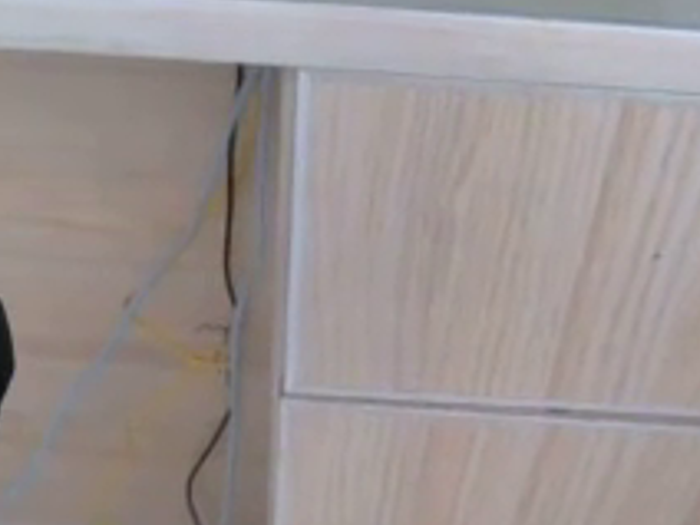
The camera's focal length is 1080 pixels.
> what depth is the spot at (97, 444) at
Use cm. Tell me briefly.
Maybe 110.3 centimetres.
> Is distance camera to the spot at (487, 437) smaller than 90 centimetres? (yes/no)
Yes.
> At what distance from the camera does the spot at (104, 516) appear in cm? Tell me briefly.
Somewhere near 118.0 centimetres.
